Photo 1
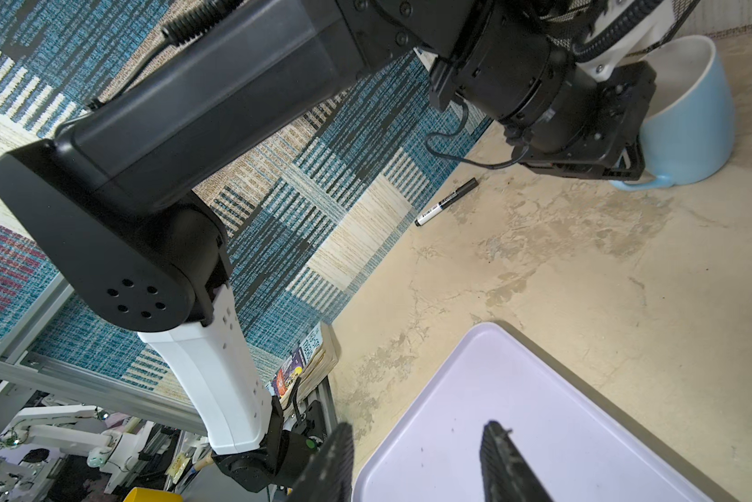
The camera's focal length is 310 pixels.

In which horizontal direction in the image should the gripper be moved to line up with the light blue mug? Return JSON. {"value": "right"}
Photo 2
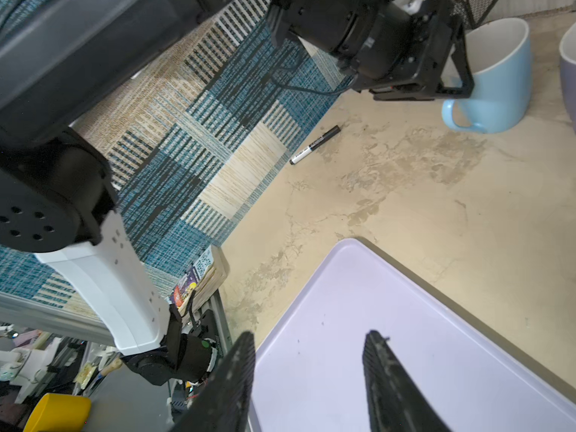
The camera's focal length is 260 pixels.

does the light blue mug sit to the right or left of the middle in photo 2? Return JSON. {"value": "right"}
